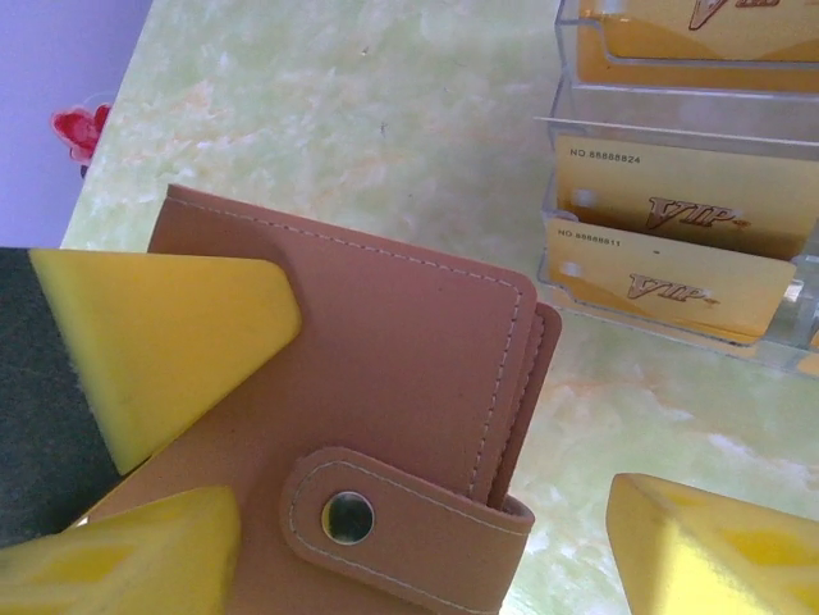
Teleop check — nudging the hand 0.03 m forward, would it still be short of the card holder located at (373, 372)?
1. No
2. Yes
1. No
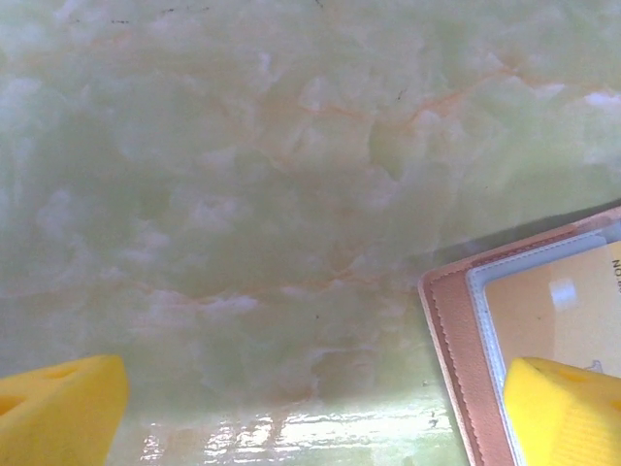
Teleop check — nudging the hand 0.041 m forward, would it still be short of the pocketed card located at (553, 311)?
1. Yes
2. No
2. No
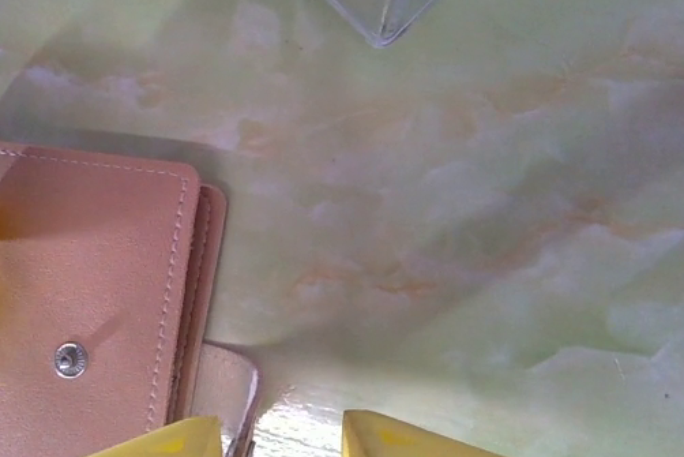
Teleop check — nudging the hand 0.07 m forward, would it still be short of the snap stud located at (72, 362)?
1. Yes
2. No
2. No
